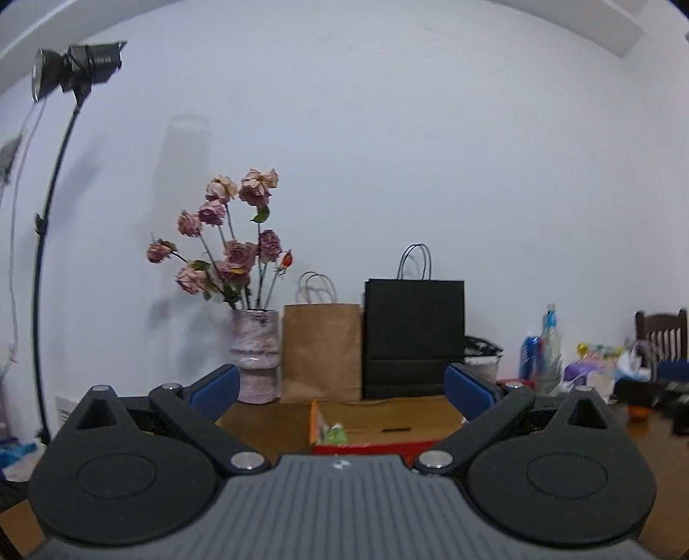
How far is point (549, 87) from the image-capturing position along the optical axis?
37.98 inches

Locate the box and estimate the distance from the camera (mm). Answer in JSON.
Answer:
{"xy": [379, 446], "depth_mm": 363}

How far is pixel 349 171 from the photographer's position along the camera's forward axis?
3.014ft

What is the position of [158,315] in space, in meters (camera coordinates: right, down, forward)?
(-0.575, 0.087, 0.880)

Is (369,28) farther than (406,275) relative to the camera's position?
Yes

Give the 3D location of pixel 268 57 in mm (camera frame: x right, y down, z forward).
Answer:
(-286, -872, 964)

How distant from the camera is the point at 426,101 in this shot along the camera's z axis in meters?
0.945

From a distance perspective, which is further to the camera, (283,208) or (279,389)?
(283,208)

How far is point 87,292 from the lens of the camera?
34.70 inches

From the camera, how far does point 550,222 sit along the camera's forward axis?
2.972 ft

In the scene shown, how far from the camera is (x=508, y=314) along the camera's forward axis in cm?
88.0

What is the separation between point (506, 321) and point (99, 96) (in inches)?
74.87

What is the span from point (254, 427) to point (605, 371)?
0.847m

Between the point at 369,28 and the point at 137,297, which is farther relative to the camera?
the point at 369,28

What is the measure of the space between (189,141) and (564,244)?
1.331 m

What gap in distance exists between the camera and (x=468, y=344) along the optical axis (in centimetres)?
78.5

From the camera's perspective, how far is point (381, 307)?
30.64 inches

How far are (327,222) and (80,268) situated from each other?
93.5 centimetres
